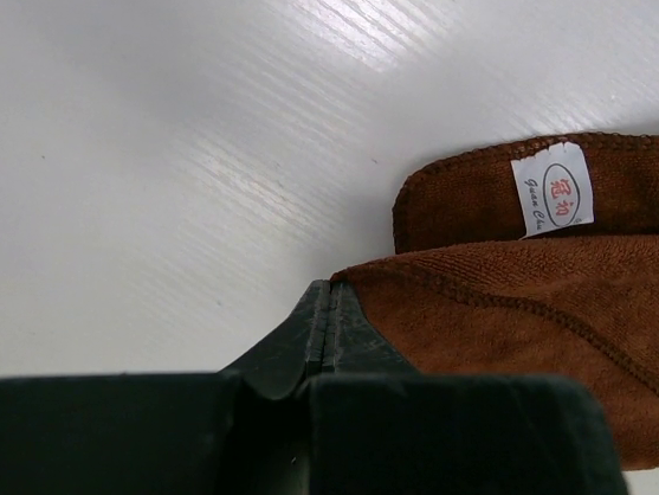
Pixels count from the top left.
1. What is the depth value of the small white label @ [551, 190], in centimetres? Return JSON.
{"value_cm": 16.0}
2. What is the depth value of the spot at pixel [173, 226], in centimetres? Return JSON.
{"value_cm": 19.7}
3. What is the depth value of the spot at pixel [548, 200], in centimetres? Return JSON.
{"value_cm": 16.1}
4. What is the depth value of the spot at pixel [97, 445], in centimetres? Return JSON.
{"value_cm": 3.2}
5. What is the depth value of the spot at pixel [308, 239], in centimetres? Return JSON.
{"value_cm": 19.0}
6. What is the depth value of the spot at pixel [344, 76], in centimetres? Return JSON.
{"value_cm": 16.6}
